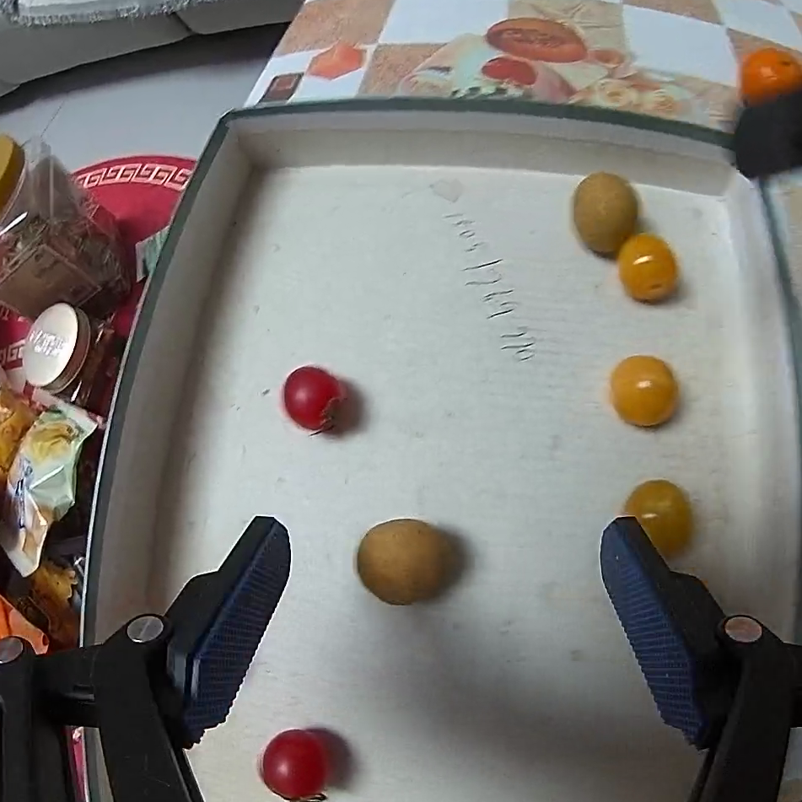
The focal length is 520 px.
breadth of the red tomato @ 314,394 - 1.8 cm
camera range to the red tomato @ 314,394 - 15.4 cm
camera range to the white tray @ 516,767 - 13.0 cm
